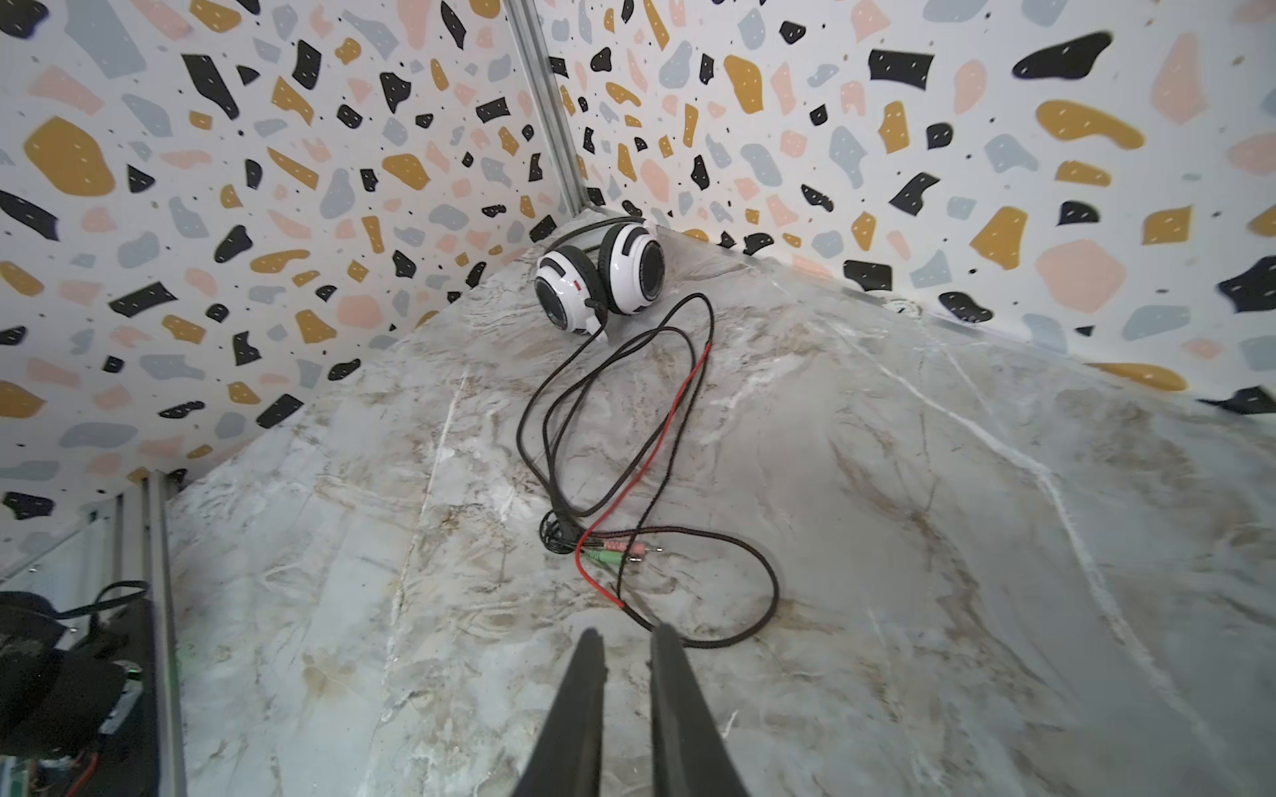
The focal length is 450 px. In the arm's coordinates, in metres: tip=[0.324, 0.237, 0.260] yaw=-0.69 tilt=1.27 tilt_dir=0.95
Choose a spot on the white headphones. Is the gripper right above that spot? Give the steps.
White headphones: pixel (582, 289)
Where the gripper would land: (712, 795)
Offset right in the picture ≈ -0.082 m
Offset up in the picture ≈ 0.402 m
Picture right, in the arm's axes = (cos(yaw), sin(yaw)) = (cos(-0.69), sin(-0.69)) = (0.771, -0.637)
Picture up, in the arm's axes = (-sin(yaw), cos(yaw)) = (0.637, 0.771)
Move = offset right × picture right + offset up × picture up = -0.082 × (0.771, -0.637) + 0.402 × (0.637, 0.771) = (0.193, 0.362) m
New position = tip + move = (0.324, 0.237) + (0.193, 0.362) = (0.517, 0.599) m
Length of the move = √(0.193² + 0.362²) = 0.410 m
Lined up (within 0.02 m)? 0.410 ≥ 0.02, so no
